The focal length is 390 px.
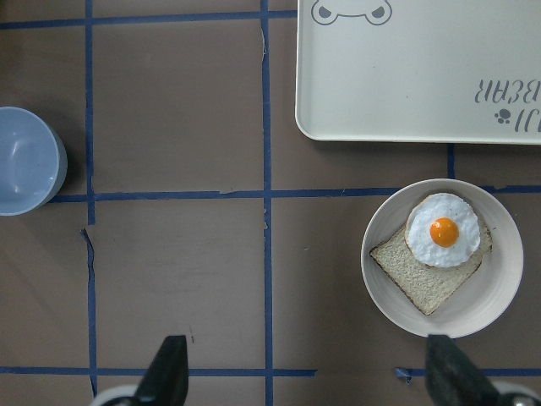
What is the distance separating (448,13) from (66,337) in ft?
2.197

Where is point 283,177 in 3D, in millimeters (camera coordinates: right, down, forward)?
(14, -37, 522)

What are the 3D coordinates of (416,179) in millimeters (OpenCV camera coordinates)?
(189, -33, 516)

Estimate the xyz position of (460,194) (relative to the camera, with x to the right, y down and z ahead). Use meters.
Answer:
(0.236, -0.013, 0.494)

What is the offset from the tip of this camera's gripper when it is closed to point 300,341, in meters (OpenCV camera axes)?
(0.024, 0.124, 0.361)

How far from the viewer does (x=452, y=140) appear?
0.501 meters

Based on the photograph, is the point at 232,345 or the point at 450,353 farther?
the point at 232,345

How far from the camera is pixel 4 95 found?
53.9 centimetres

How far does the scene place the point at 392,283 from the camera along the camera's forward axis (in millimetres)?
506

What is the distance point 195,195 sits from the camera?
0.527 meters

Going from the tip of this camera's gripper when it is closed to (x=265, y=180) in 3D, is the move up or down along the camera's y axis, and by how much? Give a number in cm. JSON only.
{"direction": "up", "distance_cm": 9.0}

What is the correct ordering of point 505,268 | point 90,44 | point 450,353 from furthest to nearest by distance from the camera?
point 90,44 > point 505,268 > point 450,353

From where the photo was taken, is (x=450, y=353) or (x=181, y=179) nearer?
(x=450, y=353)

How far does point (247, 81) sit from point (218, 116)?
6.0 cm

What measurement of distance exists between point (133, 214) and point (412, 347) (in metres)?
0.411

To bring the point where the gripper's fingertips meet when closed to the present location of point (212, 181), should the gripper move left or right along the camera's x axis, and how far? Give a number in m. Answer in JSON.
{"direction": "left", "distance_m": 0.093}

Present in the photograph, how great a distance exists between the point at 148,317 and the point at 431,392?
45.7 centimetres

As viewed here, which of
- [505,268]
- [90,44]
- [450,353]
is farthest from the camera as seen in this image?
[90,44]

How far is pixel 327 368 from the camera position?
520 millimetres

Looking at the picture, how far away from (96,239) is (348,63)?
412 mm

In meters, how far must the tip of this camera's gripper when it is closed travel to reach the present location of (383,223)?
0.363

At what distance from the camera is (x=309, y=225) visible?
520 mm

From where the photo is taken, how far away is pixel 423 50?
51.2 cm

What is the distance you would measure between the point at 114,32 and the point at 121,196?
0.223 metres

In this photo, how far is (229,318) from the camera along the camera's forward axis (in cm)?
52.5

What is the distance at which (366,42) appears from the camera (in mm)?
515
